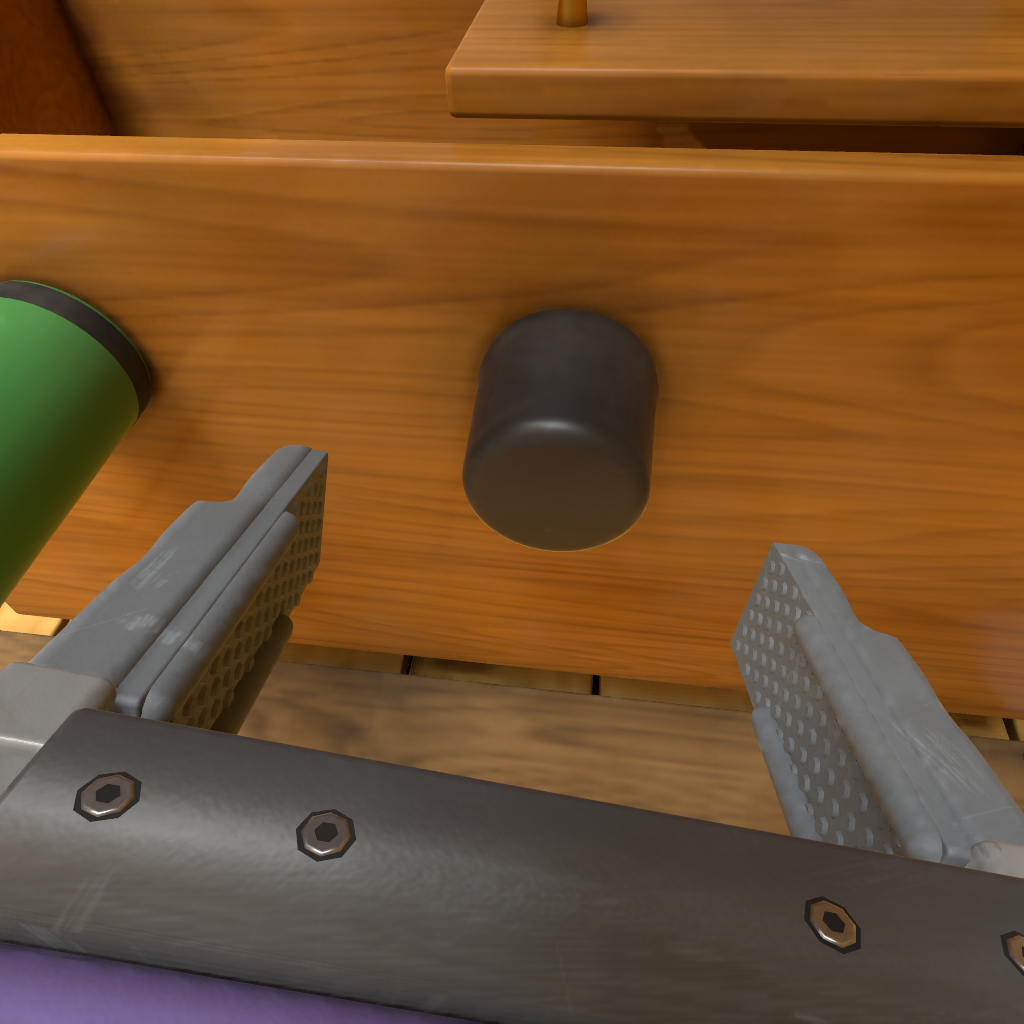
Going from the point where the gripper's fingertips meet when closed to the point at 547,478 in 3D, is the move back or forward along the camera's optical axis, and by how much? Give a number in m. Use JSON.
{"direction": "forward", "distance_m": 0.089}

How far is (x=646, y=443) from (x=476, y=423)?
0.201 ft

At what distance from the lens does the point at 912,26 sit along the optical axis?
0.816 ft

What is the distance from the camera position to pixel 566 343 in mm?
253

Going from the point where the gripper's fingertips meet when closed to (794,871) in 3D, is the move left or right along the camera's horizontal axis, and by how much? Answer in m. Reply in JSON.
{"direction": "right", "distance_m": 0.019}

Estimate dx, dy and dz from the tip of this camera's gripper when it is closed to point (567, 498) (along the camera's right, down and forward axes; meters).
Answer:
(0.014, -0.014, 0.095)

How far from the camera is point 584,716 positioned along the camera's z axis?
0.48 m

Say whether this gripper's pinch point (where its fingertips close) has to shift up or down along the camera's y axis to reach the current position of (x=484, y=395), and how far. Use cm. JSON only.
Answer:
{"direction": "up", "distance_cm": 5.2}

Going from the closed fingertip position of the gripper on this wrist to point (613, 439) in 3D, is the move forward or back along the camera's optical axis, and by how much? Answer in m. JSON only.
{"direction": "forward", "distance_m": 0.078}

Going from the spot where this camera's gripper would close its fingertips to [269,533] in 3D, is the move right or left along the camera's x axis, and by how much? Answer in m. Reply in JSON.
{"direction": "left", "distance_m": 0.046}

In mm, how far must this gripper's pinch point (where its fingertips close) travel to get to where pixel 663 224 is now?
142

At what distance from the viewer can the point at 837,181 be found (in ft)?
0.72

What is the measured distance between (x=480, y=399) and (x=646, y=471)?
0.07 metres

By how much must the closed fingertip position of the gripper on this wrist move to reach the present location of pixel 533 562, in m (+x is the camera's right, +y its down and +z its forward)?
(0.006, 0.019, 0.237)

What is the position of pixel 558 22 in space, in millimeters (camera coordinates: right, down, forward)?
(17, -184, 262)

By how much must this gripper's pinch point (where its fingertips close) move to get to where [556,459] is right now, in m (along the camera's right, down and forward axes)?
(0.009, -0.026, 0.082)

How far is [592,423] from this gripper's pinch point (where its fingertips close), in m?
0.09

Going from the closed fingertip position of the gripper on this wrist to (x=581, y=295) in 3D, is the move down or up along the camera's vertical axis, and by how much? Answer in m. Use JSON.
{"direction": "up", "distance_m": 0.090}

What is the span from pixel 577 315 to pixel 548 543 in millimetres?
87

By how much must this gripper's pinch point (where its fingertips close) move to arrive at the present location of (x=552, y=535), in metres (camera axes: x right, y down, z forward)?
(0.009, 0.000, 0.112)
